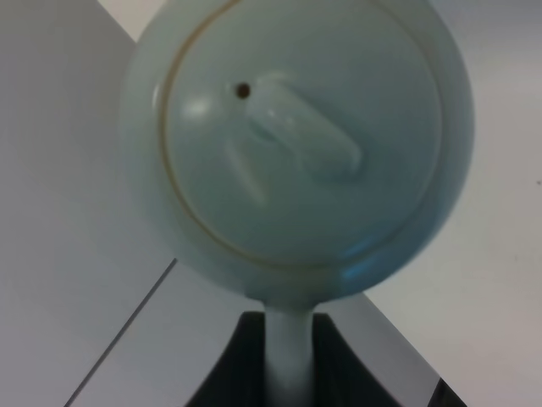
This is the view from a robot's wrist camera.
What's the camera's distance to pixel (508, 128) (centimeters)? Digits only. 18.9
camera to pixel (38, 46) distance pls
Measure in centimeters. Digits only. 36.9
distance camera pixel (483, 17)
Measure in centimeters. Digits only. 16.9
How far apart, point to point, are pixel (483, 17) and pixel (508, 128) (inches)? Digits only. 1.7
